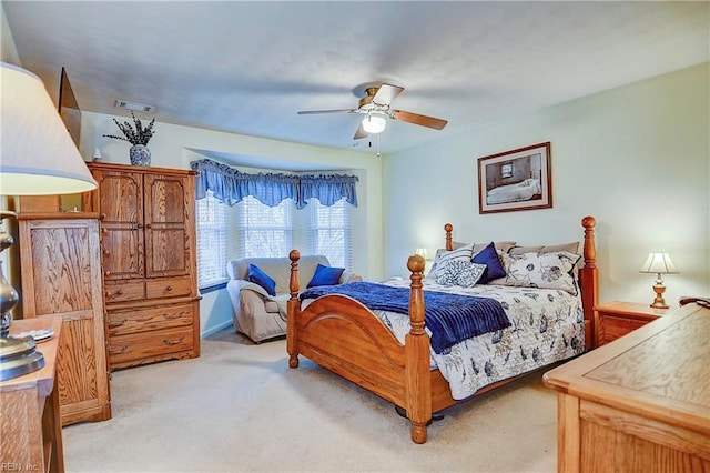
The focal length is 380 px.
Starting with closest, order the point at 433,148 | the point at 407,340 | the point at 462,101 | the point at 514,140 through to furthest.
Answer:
the point at 407,340, the point at 462,101, the point at 514,140, the point at 433,148

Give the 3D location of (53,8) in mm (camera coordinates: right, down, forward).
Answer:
(-1574, -1191, 2010)

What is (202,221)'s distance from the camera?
486 cm

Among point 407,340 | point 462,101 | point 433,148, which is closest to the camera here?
point 407,340

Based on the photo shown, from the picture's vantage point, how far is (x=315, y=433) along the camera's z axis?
230 cm

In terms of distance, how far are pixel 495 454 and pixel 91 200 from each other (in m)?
3.57

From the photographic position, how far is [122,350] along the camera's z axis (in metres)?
3.39

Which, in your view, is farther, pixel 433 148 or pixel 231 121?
pixel 433 148

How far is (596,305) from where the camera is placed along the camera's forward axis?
3213mm

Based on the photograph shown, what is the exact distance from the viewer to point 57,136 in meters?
1.02

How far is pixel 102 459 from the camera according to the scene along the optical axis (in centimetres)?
205

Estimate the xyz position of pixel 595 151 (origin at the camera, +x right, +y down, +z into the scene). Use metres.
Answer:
(2.18, -0.77, 3.49)

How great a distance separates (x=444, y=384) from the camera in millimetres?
2314

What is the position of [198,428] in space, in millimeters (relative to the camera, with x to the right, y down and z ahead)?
(-968, 1181, 2373)

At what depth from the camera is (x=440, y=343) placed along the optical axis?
2232 mm

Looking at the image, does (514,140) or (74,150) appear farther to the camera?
(514,140)

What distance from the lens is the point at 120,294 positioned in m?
3.42

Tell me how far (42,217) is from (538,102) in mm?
4007

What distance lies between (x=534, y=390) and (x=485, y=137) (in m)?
2.78

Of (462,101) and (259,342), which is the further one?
(259,342)

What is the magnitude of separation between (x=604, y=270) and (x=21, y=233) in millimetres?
4366

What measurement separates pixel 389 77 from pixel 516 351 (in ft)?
7.21

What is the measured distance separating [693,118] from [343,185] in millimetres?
3944
